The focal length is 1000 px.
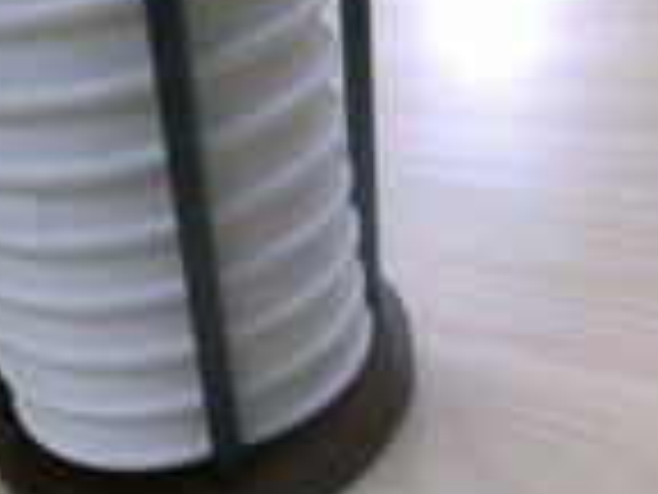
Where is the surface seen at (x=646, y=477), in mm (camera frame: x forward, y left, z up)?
(206, -64, -47)

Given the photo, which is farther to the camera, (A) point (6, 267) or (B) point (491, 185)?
(B) point (491, 185)

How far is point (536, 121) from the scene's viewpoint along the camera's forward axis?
0.346m

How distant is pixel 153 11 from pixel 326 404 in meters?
0.096

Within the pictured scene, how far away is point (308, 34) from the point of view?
0.187m

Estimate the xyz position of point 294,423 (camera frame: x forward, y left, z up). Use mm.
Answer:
(210, 7, -38)

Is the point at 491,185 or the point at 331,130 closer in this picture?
the point at 331,130

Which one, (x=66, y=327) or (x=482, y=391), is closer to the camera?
(x=66, y=327)

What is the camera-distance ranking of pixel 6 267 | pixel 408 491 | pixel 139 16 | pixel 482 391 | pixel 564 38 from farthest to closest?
pixel 564 38 > pixel 482 391 > pixel 408 491 > pixel 6 267 > pixel 139 16

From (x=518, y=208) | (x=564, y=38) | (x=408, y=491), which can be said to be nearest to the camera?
(x=408, y=491)

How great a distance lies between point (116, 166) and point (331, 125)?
1.98 inches

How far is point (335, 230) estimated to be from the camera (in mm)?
208

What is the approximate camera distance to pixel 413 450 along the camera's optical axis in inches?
8.76

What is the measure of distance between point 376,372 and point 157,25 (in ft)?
0.341

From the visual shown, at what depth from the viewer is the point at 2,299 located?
19.2 cm

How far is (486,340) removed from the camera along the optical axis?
25.1cm

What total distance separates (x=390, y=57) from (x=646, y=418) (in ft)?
0.755

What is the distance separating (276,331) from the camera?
19.8cm

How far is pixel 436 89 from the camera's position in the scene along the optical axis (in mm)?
380

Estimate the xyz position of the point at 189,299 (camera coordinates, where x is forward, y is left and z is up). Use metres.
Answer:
(0.180, 0.026, -0.010)

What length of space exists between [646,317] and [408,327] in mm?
58

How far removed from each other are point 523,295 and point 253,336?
96 millimetres

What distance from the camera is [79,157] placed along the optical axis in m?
0.169
